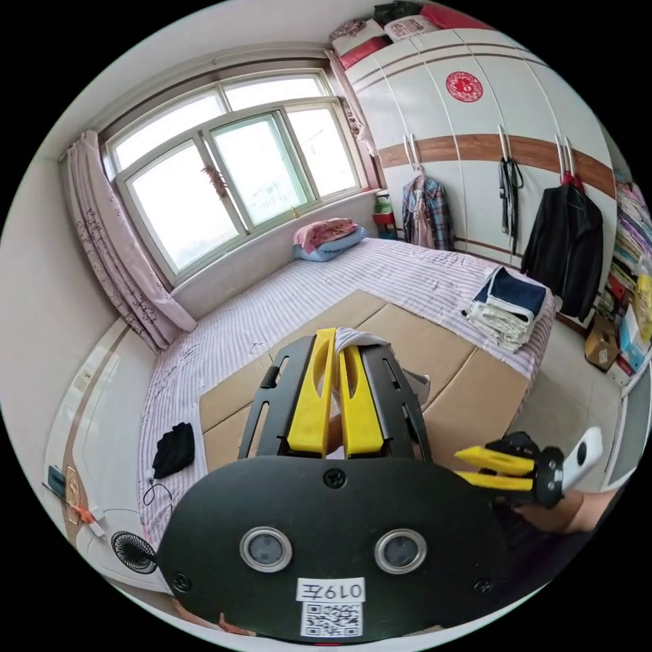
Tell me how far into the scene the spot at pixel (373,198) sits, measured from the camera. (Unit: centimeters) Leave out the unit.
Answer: 327.1
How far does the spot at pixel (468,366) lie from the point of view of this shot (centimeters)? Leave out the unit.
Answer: 86.1
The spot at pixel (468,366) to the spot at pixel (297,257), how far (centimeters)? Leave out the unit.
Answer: 281.9
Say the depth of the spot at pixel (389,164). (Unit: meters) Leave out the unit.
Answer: 2.455
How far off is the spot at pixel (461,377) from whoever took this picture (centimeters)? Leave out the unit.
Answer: 83.8
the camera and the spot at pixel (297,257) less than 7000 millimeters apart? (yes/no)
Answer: yes
